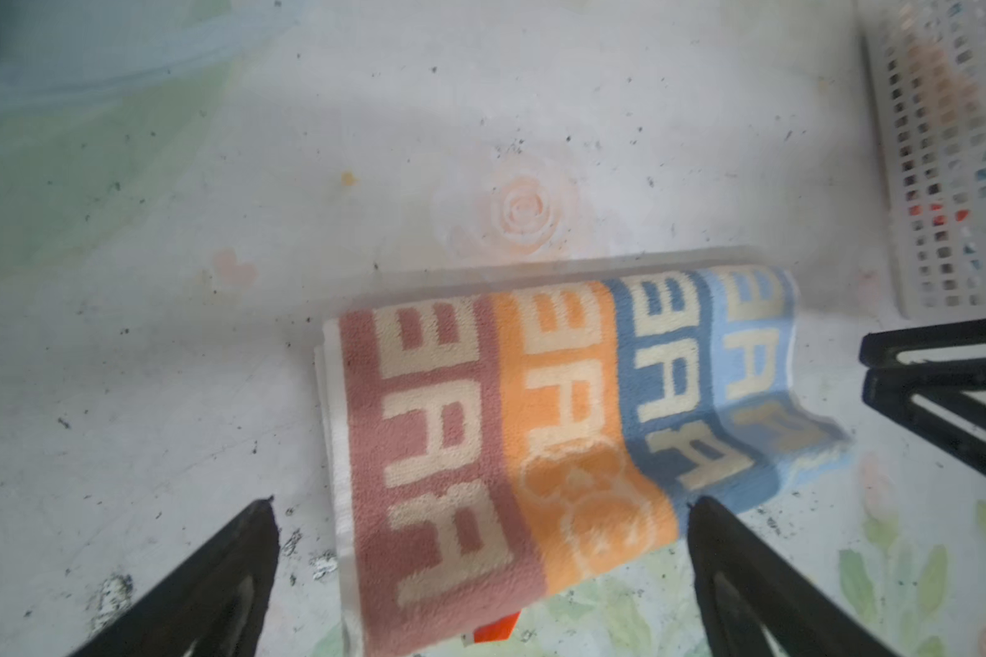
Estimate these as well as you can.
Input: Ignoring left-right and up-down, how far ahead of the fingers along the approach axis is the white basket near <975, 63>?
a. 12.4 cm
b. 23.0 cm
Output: b.
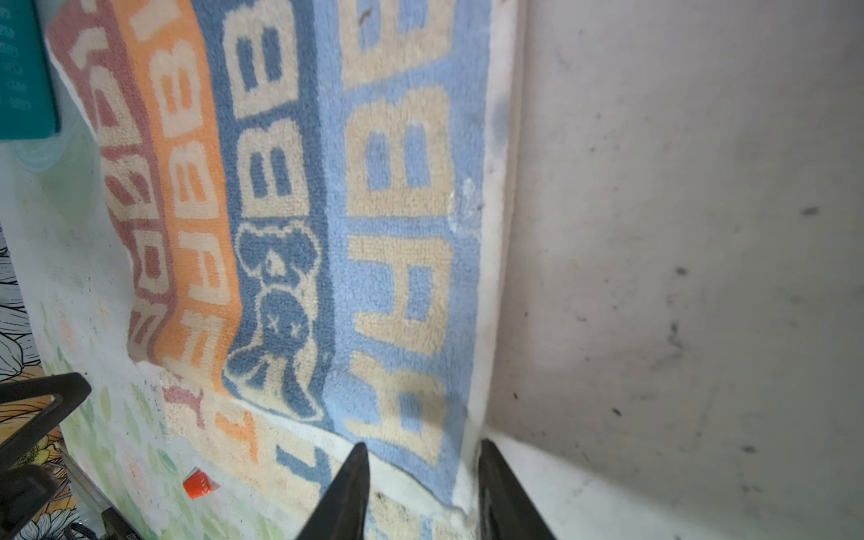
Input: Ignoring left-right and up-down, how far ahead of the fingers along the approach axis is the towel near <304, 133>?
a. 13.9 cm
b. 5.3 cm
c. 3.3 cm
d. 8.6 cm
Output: b.
